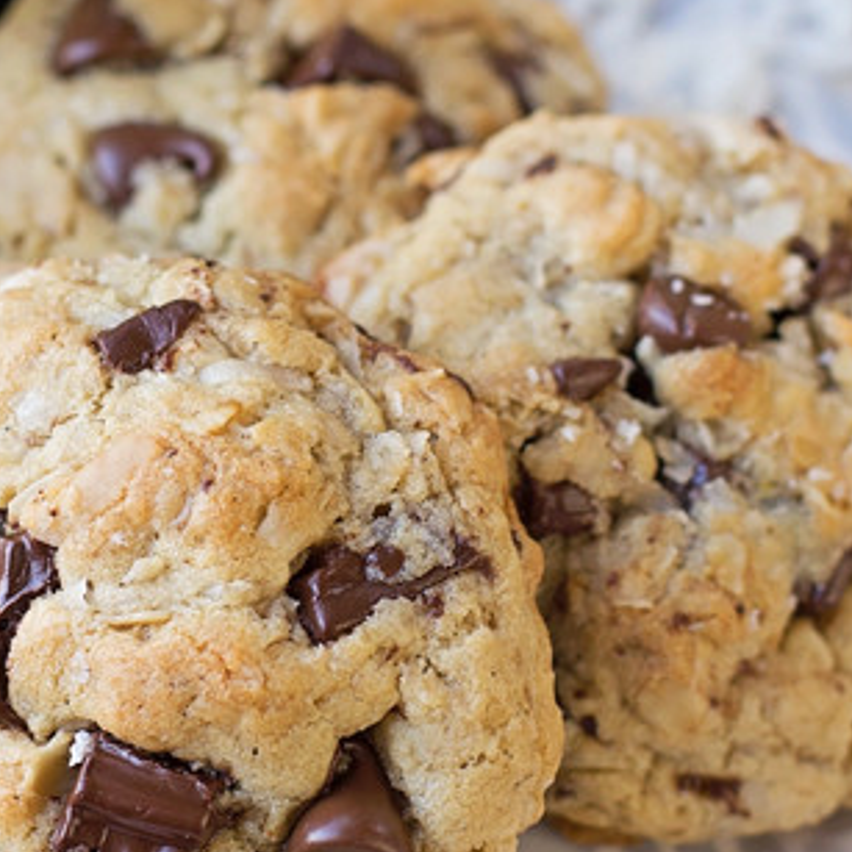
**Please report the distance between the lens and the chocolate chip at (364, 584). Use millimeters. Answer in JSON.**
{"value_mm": 299}

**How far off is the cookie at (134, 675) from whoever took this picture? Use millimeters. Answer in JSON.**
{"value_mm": 292}

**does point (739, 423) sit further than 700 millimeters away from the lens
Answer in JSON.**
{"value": false}

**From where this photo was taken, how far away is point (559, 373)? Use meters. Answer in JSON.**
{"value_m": 0.321}

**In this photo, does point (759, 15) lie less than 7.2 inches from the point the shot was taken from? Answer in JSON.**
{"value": false}

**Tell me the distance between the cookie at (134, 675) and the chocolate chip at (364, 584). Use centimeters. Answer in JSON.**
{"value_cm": 2.2}

